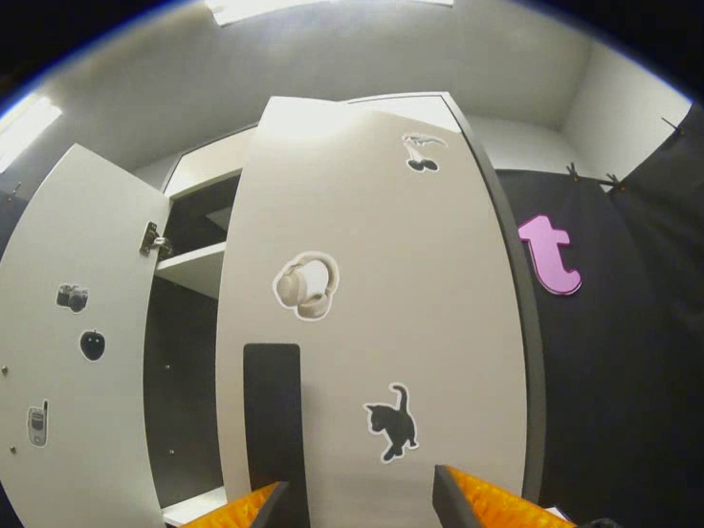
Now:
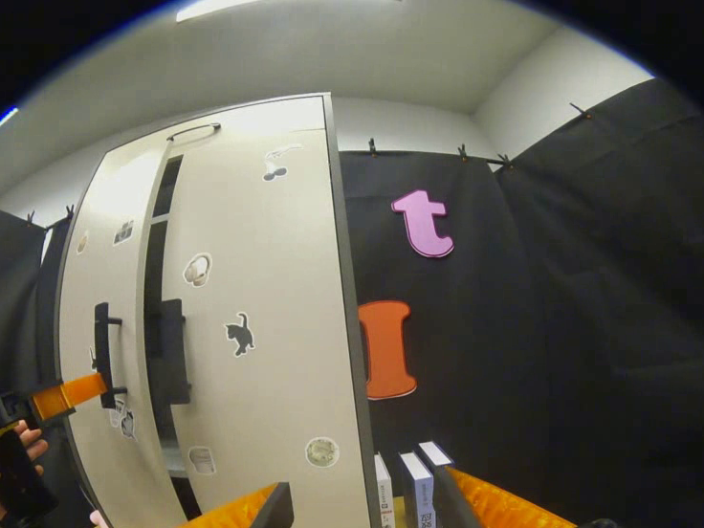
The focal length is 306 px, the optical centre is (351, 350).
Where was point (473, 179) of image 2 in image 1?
[591, 203]
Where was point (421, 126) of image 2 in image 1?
[522, 145]
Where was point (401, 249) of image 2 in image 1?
[529, 284]
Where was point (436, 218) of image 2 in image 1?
[561, 248]
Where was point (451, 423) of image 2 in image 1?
[569, 485]
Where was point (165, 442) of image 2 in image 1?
hidden
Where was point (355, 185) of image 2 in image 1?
hidden
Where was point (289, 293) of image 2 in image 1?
[461, 356]
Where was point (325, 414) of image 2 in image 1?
hidden
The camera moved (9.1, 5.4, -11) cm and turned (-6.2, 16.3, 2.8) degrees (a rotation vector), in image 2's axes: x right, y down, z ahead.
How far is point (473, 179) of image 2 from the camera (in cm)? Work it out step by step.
In image 1: (591, 203)
Lens distortion: too large to triangulate
Depth by eye ≈ 88.0 cm
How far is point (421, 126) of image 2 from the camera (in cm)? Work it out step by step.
In image 1: (522, 145)
Lens distortion: too large to triangulate
Depth by eye ≈ 97.2 cm
